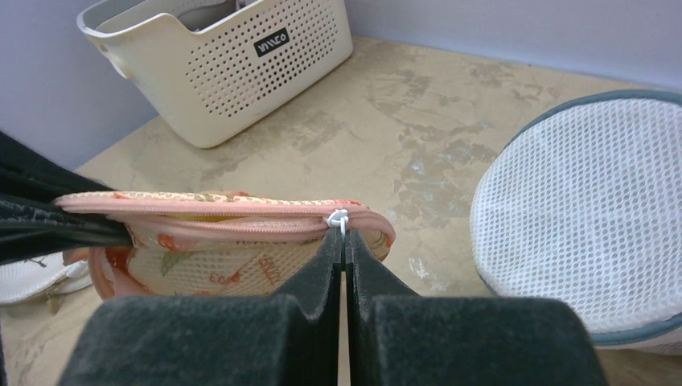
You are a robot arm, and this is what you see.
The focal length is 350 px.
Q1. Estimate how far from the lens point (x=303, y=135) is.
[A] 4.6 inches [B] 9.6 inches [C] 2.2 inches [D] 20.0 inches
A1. D

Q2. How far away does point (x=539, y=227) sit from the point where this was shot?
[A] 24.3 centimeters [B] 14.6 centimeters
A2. A

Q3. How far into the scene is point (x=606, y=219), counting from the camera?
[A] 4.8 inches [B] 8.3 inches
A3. B

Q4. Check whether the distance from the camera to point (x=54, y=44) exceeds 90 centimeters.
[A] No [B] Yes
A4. A

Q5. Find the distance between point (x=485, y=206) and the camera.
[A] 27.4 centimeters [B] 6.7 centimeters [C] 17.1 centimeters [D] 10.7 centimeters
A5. A

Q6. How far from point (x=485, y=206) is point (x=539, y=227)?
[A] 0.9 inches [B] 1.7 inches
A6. B

